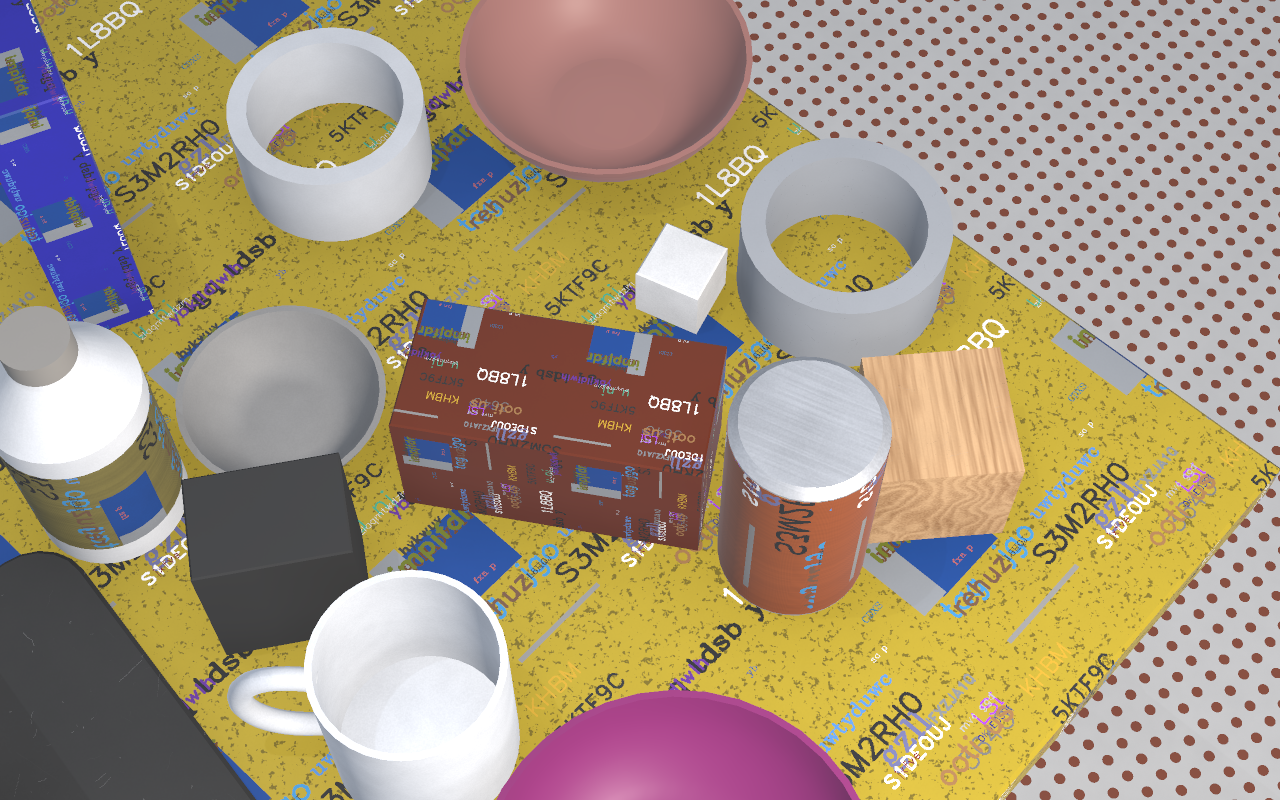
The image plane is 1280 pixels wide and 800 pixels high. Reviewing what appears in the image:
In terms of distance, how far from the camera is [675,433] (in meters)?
0.845

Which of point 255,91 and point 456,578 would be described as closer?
point 456,578

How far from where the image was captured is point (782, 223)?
97.6 cm

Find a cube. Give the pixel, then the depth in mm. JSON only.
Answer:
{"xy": [681, 278], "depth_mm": 932}

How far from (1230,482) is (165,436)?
0.482 meters

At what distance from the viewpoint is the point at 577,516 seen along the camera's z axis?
2.924ft

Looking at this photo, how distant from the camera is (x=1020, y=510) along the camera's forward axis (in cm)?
91.0

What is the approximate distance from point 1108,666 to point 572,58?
0.411 m

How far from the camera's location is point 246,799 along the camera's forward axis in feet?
2.734

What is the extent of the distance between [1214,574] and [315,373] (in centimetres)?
121.5

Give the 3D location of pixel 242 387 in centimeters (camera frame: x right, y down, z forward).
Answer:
(-18.7, -0.6, 93.4)

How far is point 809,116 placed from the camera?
2.178 meters

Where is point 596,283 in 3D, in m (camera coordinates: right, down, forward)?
(-0.021, -0.057, 0.970)

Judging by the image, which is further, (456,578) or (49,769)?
(456,578)

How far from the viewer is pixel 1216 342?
80.24 inches

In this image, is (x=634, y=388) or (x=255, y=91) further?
(x=255, y=91)

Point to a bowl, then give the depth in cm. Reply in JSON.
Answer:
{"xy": [605, 80], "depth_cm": 102.5}

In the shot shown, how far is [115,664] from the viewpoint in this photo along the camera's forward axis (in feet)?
2.831

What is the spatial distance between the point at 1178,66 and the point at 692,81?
4.394ft
